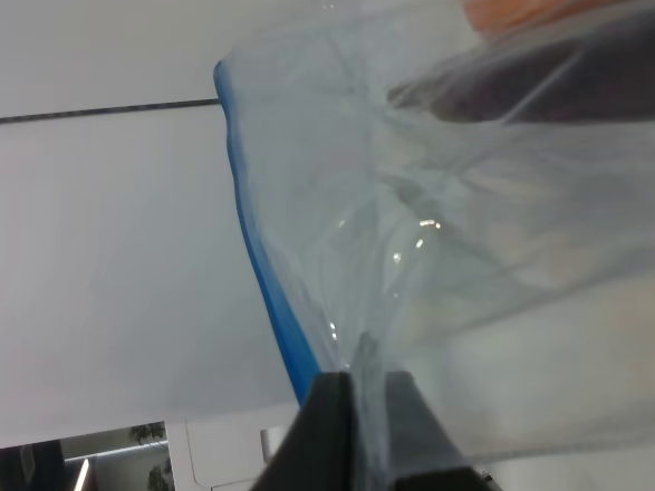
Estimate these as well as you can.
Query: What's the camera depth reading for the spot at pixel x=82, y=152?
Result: 633 millimetres
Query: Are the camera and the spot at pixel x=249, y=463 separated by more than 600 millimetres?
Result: Yes
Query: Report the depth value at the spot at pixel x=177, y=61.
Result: 621 millimetres
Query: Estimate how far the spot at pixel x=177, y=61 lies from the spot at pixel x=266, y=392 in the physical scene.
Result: 355 millimetres
